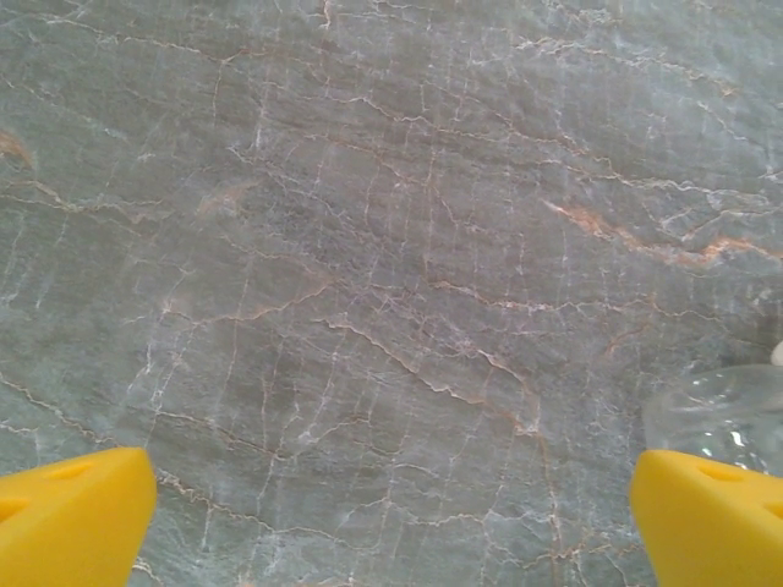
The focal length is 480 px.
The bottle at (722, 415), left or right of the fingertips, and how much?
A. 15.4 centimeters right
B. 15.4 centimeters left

A. 15.4 centimeters right

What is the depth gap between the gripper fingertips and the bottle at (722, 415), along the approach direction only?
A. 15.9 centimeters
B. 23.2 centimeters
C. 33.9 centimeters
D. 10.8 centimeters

D. 10.8 centimeters

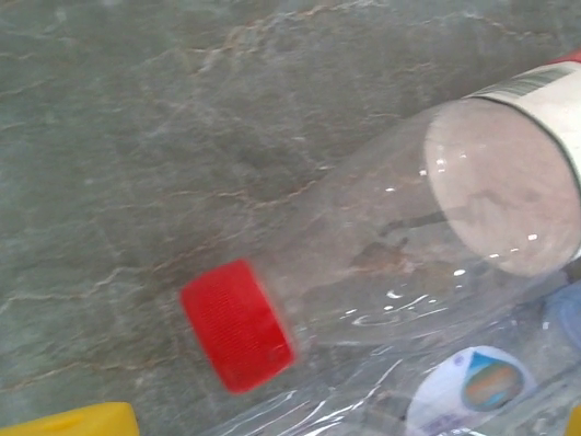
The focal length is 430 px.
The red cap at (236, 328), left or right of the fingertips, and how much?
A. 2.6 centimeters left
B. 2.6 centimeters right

A. 2.6 centimeters left

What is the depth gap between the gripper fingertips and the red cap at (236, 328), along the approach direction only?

1.2 centimeters

